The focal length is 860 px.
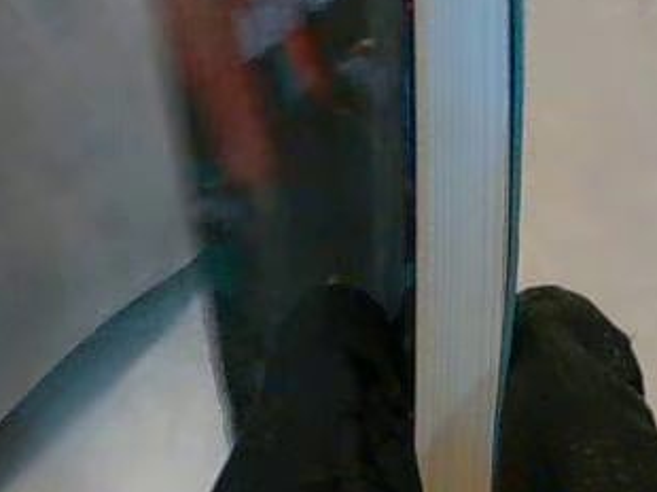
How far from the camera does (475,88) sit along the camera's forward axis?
6.7cm

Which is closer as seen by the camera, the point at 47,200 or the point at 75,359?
the point at 47,200

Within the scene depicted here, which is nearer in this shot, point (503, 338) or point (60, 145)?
point (503, 338)

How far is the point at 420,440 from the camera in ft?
0.24

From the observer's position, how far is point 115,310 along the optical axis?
325 millimetres

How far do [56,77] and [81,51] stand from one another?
0.052ft

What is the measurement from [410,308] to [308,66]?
0.06m

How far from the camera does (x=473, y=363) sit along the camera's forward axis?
7.1 cm

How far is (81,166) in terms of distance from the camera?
0.962 ft

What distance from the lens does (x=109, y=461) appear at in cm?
30.4

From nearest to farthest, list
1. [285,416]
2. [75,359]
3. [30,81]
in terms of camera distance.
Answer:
[285,416] → [30,81] → [75,359]

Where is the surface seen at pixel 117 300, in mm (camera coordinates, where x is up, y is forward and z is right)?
(-20, 324, -78)

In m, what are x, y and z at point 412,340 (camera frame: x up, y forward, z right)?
(-0.008, 0.072, 0.007)

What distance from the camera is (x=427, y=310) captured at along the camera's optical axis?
0.231ft

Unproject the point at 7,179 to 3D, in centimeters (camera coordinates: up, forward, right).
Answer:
(2.0, 26.7, -9.8)

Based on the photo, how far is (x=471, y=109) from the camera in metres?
0.07

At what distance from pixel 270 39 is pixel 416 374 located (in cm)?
7.0

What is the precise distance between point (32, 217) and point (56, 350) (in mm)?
51

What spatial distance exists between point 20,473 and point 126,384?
0.162 feet

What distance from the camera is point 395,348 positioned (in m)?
0.08

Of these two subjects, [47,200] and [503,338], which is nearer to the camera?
[503,338]

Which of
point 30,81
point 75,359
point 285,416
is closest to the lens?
point 285,416
